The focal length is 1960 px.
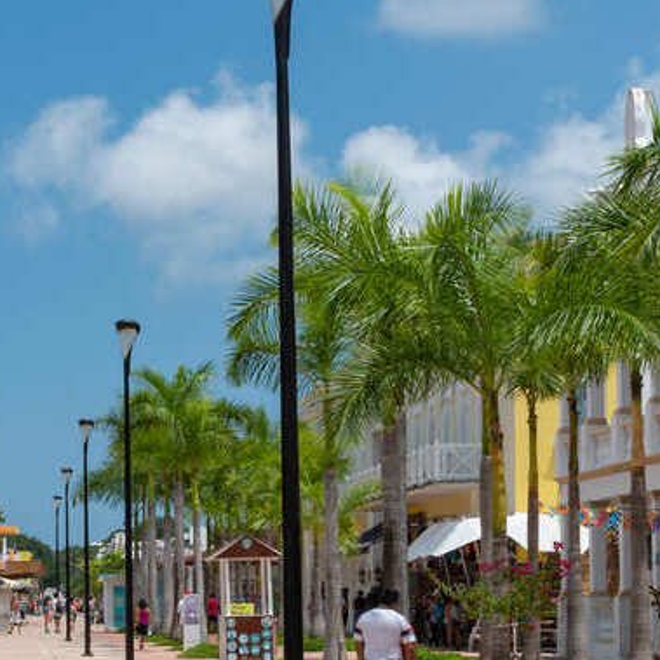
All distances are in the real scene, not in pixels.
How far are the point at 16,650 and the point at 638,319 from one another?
134 feet

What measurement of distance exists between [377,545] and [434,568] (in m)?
6.70

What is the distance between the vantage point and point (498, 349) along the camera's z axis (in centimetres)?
2031

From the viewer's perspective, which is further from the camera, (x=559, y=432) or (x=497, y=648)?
(x=559, y=432)

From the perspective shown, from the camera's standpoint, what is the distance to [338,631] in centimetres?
2966

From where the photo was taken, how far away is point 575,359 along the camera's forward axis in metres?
24.1

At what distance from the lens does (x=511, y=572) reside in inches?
752

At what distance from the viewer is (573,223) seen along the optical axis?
23474 mm

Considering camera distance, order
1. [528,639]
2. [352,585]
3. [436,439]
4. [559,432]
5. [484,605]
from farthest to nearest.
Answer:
1. [352,585]
2. [436,439]
3. [559,432]
4. [528,639]
5. [484,605]

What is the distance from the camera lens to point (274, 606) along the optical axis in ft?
155

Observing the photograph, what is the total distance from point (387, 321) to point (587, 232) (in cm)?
304

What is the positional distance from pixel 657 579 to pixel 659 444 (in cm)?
295

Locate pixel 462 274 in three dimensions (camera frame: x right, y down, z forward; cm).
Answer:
(137, -57, 2040)

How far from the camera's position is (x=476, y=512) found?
5071 cm

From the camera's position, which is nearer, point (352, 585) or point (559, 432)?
point (559, 432)

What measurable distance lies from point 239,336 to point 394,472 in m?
3.15

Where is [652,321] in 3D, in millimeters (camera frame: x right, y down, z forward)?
(3519, -90, 21606)

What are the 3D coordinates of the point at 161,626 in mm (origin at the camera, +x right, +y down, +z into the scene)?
(-5886, 10320, 67841)

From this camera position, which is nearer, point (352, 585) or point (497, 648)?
point (497, 648)

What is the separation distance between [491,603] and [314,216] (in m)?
6.88

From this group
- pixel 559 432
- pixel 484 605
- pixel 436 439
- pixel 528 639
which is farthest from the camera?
pixel 436 439

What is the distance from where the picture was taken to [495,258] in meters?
20.8

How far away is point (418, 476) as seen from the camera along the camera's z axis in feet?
168
